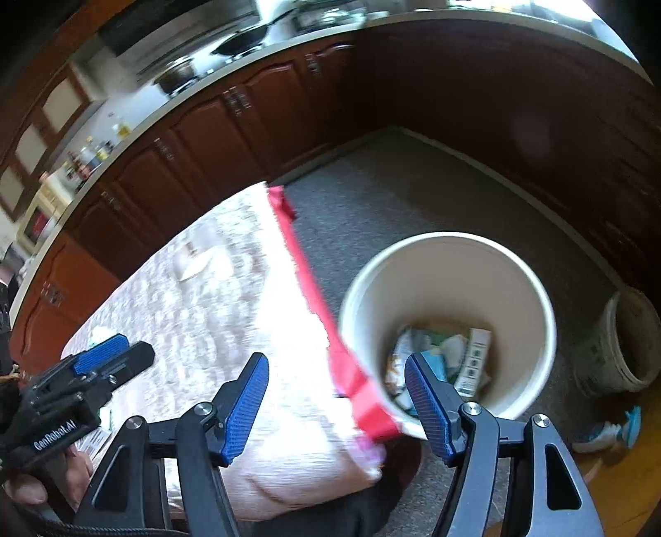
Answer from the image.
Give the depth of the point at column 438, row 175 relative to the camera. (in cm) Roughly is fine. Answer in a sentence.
Measured from the camera, the point at column 438, row 175 is 107 cm away.
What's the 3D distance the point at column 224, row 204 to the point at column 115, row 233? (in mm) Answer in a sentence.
The direct distance between the point at column 224, row 204 and the point at column 115, row 233 works out to 1210 mm.
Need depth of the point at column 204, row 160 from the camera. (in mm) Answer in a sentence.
Looking through the camera, the point at column 204, row 160 is about 1060 mm away.
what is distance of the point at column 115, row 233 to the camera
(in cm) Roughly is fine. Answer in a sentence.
The point at column 115, row 233 has a depth from the camera of 103 cm.
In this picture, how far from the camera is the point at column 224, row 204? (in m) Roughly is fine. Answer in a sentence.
The range from the camera to the point at column 224, row 204 is 0.41 m.
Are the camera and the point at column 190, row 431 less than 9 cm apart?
yes
